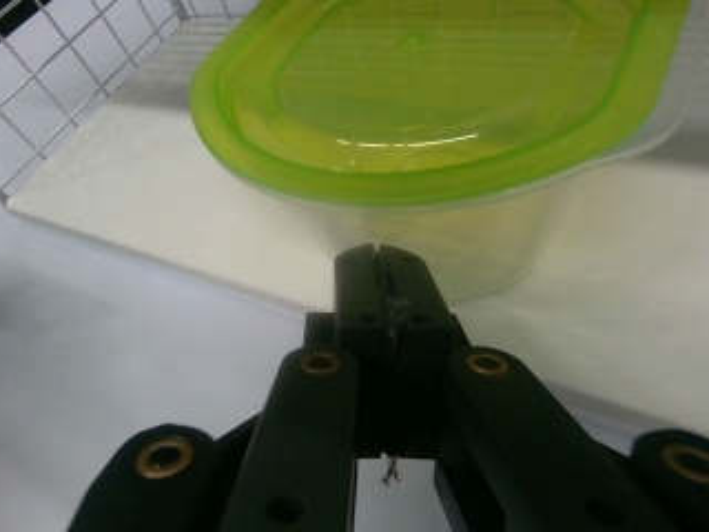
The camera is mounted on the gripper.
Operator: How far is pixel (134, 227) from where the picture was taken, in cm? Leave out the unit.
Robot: 18.8
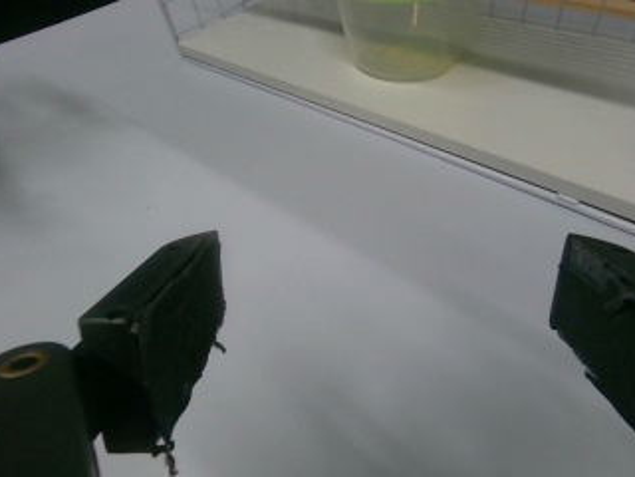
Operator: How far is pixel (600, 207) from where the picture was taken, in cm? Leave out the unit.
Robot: 19.2
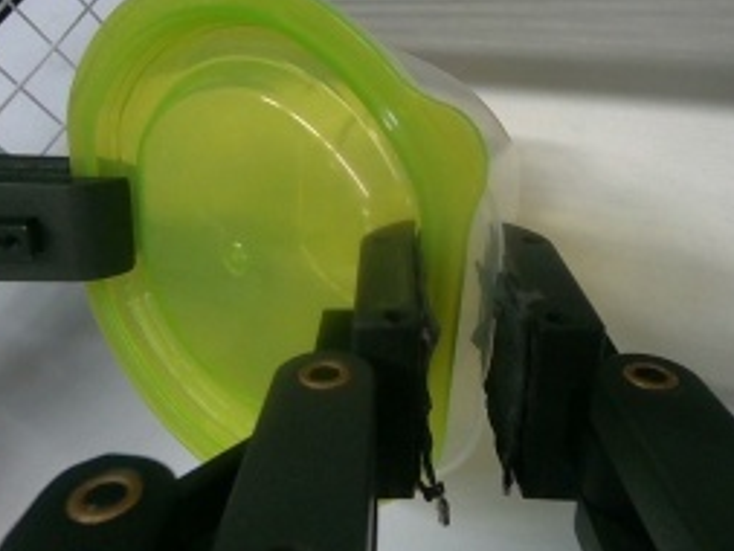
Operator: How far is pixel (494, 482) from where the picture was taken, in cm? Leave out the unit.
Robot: 15.6
